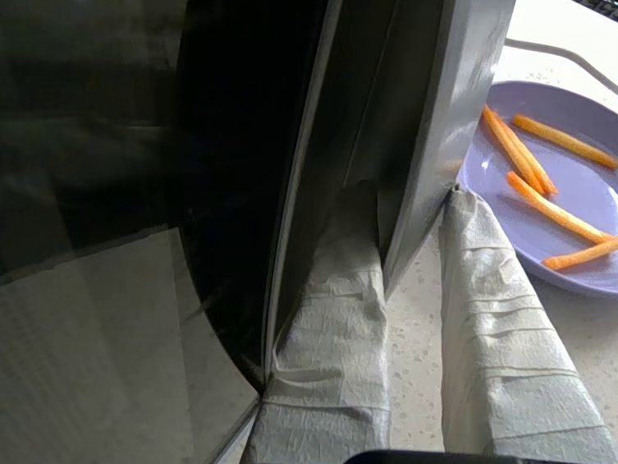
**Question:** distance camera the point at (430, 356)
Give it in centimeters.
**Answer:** 29.2 centimeters.

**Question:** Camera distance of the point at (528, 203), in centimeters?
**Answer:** 37.3 centimeters.

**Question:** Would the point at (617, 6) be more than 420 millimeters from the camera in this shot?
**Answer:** Yes.

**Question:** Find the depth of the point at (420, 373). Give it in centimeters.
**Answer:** 28.5 centimeters.

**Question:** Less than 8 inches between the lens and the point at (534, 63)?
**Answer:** No.

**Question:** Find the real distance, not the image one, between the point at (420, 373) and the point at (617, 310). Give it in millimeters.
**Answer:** 153 millimeters.

